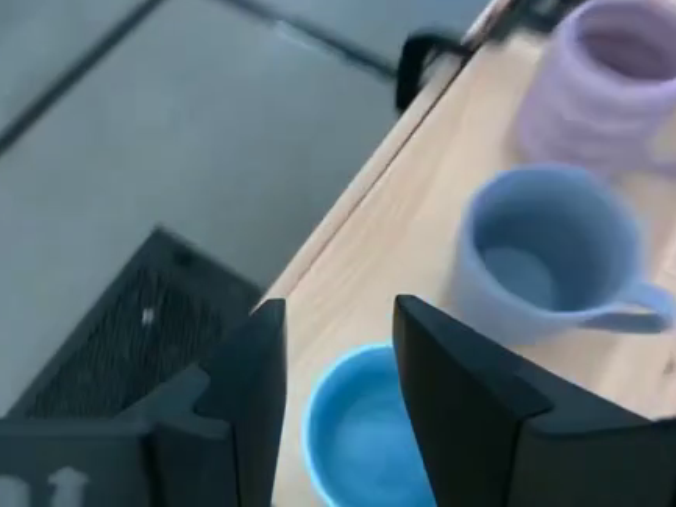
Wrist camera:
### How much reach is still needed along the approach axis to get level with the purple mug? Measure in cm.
25.5

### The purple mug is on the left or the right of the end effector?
right

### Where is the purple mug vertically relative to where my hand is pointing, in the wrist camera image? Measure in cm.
4.6 up

